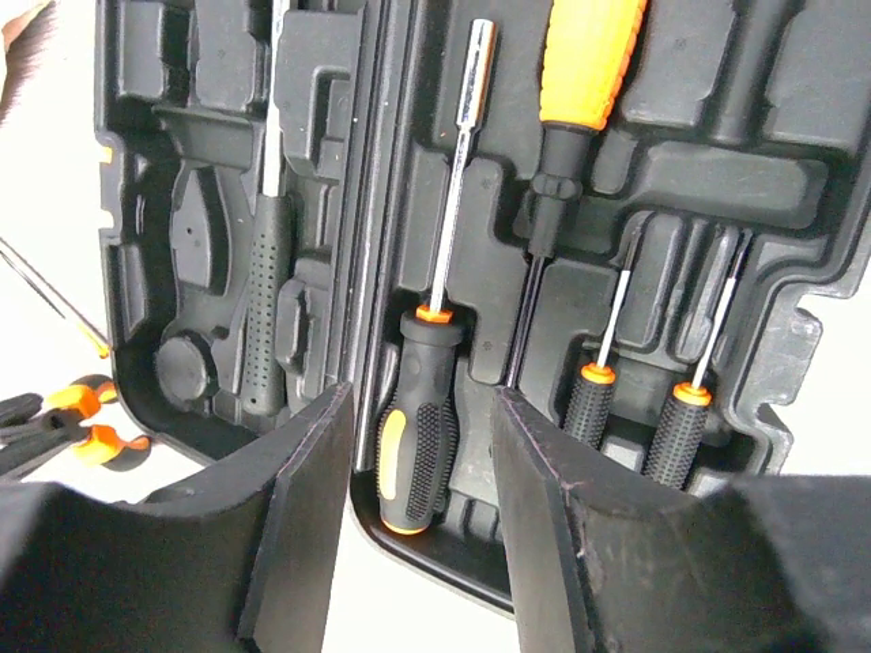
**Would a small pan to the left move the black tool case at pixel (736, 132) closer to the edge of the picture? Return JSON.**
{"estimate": "yes"}

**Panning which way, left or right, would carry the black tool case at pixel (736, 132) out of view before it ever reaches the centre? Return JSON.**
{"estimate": "left"}

